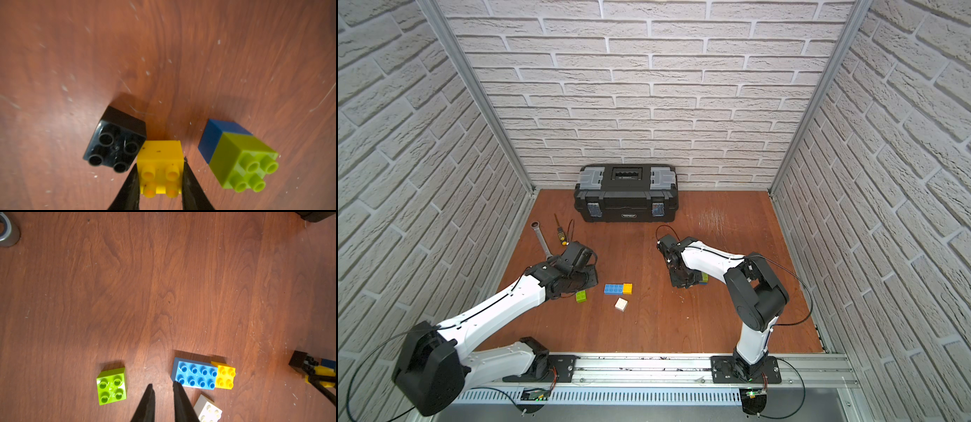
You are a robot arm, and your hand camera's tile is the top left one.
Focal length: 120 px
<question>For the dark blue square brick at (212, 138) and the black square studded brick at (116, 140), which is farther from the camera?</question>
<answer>The dark blue square brick</answer>
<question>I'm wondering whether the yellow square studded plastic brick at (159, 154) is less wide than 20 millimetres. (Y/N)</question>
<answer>N</answer>
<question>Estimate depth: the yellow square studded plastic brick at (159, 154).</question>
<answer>81 millimetres</answer>
